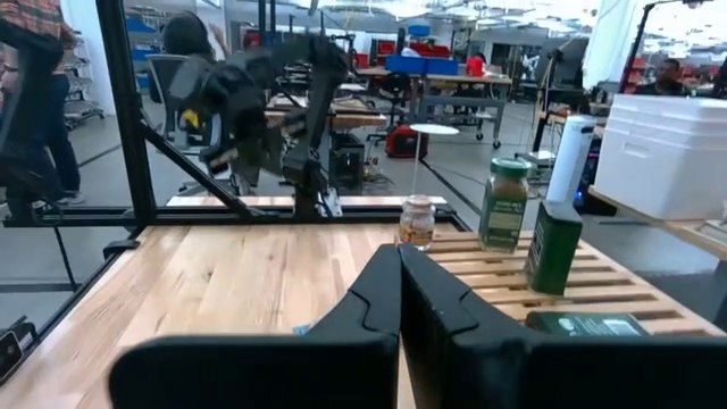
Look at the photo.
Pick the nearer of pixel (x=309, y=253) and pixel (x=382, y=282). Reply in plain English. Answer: Pixel (x=382, y=282), it seems.
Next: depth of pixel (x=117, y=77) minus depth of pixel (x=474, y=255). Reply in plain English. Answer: 28.9 cm farther.
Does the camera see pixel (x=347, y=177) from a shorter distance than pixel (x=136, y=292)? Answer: no
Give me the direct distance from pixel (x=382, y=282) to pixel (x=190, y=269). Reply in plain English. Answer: It comes to 70.9 cm.
